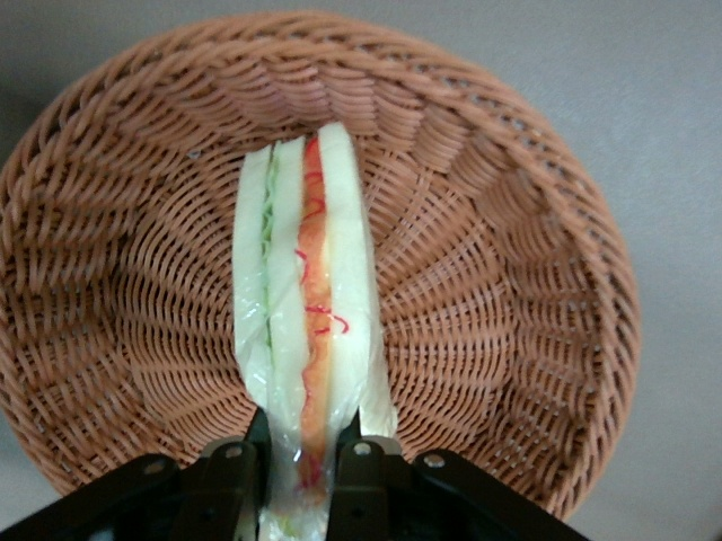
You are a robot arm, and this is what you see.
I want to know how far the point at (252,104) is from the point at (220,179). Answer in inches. ~1.7 in.
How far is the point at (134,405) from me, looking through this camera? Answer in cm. ~25.4 cm.
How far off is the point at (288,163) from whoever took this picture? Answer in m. ~0.169 m.
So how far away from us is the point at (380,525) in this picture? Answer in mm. ~83 mm.
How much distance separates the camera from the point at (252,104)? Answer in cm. ~18.3 cm.
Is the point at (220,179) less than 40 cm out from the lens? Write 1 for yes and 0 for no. 1
